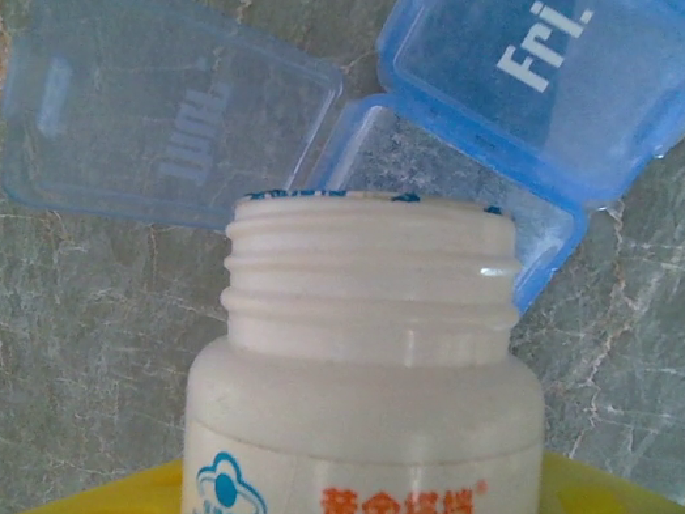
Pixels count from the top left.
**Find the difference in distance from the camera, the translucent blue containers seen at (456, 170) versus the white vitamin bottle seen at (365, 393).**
1.7 in

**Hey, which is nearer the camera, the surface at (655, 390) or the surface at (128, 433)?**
the surface at (655, 390)

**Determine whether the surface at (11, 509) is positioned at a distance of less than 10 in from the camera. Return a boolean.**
true

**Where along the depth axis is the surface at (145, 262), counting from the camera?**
4.6 in

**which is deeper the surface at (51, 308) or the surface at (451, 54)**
the surface at (51, 308)

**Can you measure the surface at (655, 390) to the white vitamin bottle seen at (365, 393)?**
3.2 in

